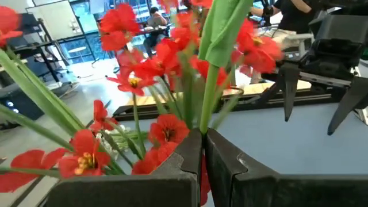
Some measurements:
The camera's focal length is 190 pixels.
- When you look at this picture and think about how far things are from the camera, which would you say is nearer, the spot at 59,56 or the spot at 339,154?
- The spot at 339,154
- The spot at 59,56 is how far from the spot at 86,81?
- 2.5 feet
- Does the spot at 208,149 or the spot at 86,81 sit farther from the camera?
- The spot at 86,81
- Am I right that the spot at 359,145 is closer to the camera than the spot at 78,64, or not? True or false?
- True
